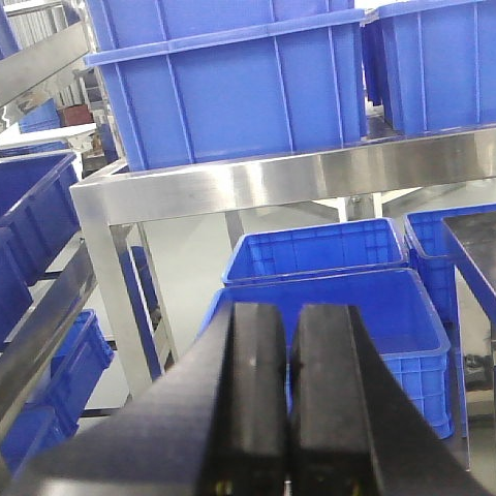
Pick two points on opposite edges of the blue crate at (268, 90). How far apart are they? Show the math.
Physical size ~ 31.6 cm
Endpoints: (115, 117), (361, 75)
Size in the image = sqrt((361 - 115)**2 + (117 - 75)**2) = 250 px
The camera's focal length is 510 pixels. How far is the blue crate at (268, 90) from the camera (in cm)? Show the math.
Depth = focal length * physical size / size in the image = 510 * 31.6 / 250 = 64.5 cm
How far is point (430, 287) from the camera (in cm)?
107.5
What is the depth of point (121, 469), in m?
0.061
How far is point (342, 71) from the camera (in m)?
0.630
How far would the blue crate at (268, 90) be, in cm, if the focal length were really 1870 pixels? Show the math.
Depth = focal length * physical size / size in the image = 1870 * 31.6 / 250 = 236.4 cm
